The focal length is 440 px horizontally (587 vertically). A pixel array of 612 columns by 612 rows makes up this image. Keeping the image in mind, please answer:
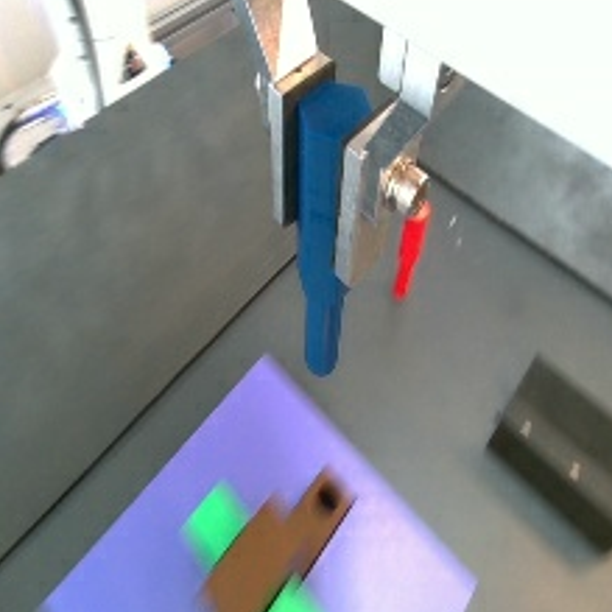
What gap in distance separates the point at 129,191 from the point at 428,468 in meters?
0.359

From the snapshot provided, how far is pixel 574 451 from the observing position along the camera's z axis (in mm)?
432

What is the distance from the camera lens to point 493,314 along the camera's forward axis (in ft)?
1.702

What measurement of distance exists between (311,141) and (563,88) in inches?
2.89

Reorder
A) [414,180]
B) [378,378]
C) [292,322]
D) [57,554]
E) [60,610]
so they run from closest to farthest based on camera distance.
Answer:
[414,180] < [60,610] < [57,554] < [378,378] < [292,322]

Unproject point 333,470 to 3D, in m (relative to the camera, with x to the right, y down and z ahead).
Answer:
(0.023, 0.103, 0.364)

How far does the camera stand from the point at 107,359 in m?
0.421

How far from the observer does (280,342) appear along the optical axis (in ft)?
1.623

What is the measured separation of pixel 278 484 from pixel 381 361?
17.6 cm

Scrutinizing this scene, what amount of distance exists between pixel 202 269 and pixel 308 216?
355 millimetres

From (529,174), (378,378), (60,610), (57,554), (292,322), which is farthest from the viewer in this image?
(529,174)

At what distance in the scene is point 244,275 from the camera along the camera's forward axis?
1.664ft

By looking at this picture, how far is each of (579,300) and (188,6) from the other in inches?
31.87

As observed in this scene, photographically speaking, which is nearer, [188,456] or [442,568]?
[442,568]

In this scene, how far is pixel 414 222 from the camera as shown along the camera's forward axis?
1.489 feet

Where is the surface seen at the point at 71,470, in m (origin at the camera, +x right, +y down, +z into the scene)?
(-0.220, 0.116, 0.403)

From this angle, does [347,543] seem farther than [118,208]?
No

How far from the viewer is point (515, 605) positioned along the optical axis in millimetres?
370

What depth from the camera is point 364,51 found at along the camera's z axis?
0.602 m

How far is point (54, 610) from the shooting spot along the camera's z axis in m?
0.310

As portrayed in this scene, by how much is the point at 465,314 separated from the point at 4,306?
473 millimetres

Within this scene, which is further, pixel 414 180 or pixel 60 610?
pixel 60 610

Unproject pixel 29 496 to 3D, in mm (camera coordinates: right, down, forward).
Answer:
(-249, 128, 383)
